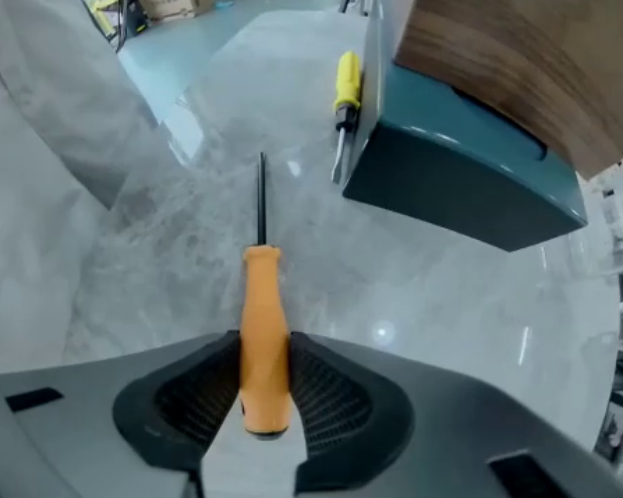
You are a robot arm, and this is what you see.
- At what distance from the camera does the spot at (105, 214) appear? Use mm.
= 117
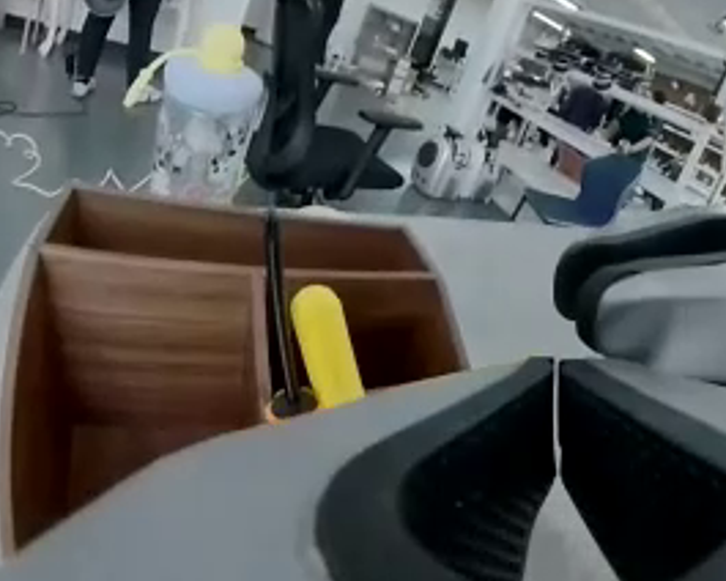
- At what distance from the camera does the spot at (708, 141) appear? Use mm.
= 1535
